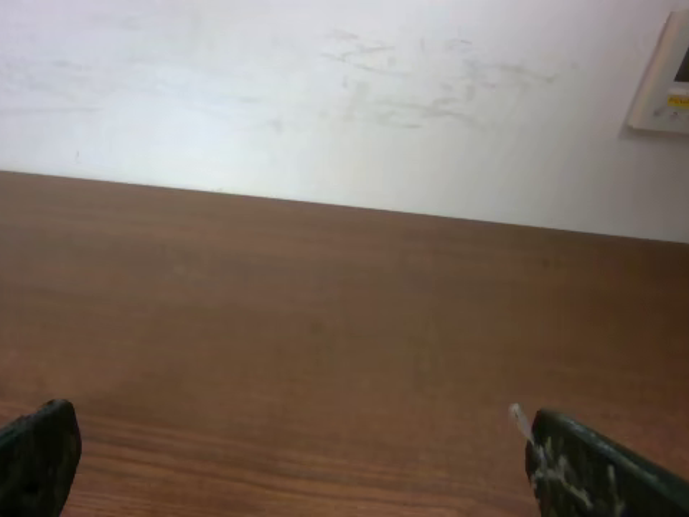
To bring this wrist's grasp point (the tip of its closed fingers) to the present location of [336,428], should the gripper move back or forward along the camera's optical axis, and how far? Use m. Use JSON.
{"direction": "forward", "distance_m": 0.213}

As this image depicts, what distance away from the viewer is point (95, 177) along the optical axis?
61.2cm

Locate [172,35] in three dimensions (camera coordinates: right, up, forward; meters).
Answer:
(-0.202, 0.263, 0.531)

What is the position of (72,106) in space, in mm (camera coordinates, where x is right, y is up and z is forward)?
(-348, 194, 566)

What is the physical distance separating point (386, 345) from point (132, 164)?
0.43m

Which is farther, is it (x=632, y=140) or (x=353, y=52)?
(x=632, y=140)

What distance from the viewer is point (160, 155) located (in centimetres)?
59.9

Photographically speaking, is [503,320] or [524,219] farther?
[524,219]

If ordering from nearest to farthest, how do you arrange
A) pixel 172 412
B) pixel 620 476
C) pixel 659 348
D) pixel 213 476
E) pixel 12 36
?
pixel 620 476, pixel 213 476, pixel 172 412, pixel 659 348, pixel 12 36

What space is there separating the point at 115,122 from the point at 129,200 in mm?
105

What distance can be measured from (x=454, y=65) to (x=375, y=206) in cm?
19.6

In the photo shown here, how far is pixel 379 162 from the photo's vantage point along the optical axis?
607 millimetres

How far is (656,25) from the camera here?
53.6 centimetres

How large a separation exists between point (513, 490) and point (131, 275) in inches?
14.12

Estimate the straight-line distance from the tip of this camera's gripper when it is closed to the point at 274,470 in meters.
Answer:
0.20

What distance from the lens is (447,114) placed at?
580mm

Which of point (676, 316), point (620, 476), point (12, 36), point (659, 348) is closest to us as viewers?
point (620, 476)

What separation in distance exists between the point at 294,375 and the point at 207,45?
410 mm

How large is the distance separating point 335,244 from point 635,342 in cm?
30.3

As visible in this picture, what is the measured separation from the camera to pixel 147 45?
0.54 meters

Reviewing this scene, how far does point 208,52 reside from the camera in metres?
0.54

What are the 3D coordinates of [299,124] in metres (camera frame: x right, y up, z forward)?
(-0.058, 0.169, 0.583)

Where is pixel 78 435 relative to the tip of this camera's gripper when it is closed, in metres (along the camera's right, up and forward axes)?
(-0.047, -0.002, -0.003)

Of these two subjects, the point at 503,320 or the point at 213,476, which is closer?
the point at 213,476

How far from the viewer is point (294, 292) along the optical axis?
43.9 cm

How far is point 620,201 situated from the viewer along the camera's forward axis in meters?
0.64

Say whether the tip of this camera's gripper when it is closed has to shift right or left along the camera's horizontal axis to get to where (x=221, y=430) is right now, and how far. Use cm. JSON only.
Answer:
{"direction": "left", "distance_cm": 7.1}
